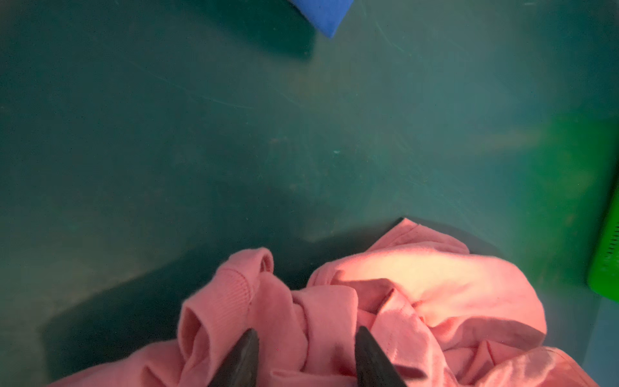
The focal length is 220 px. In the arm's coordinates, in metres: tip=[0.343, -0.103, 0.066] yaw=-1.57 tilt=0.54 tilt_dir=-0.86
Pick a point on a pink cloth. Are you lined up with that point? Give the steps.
Pink cloth: at (448, 307)
Where the gripper would land: (298, 322)
Gap right in the picture ≈ 0.165 m
Gap up in the picture ≈ -0.051 m, after correcting for the viewing angle (in raw pixels, the point is above the landing spot)
Picture right, in the arm's axes = (cos(yaw), sin(yaw)) = (cos(-1.57), sin(-1.57)) = (0.001, -1.000)
Picture up, in the arm's axes = (-sin(yaw), cos(yaw)) = (1.000, 0.001)
Move = gap right · picture right + gap up · picture up = 0.165 · (0.001, -1.000) + (-0.051) · (1.000, 0.001) = (-0.051, -0.165) m
Target = tip + move = (0.343, -0.103) + (-0.051, -0.165) = (0.292, -0.268) m
Length of the move = √((-0.051)² + (-0.165)²) = 0.173 m
Lined up (within 0.02 m)? 0.173 ≥ 0.02, so no
